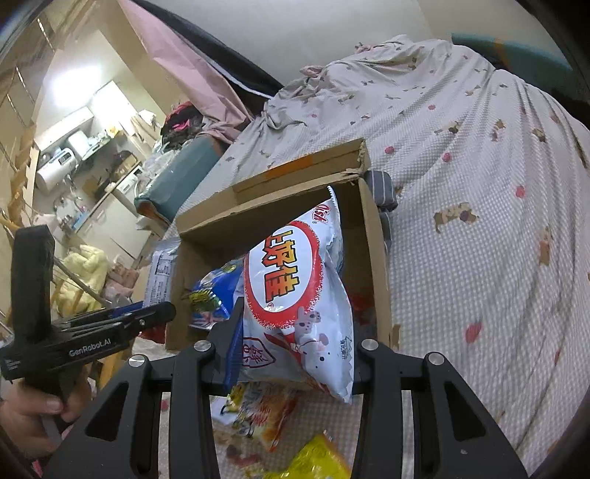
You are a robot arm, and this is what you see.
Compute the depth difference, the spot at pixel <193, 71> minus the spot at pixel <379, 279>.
Roughly 672 mm.
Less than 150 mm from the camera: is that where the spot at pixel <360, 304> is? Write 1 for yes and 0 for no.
0
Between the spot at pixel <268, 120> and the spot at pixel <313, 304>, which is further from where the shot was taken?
The spot at pixel <268, 120>.
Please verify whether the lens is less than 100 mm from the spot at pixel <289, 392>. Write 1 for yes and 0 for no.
0
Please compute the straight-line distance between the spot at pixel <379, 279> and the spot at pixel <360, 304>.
Roughly 76 mm.
